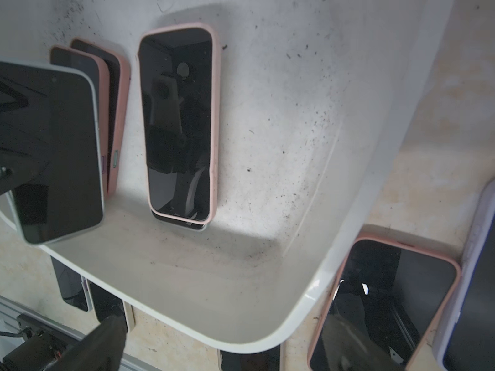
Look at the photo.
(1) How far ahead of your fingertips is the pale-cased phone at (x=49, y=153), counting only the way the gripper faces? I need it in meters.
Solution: 0.109 m forward.
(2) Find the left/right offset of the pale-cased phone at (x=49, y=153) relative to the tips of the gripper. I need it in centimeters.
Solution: It's 15.0 cm to the left.
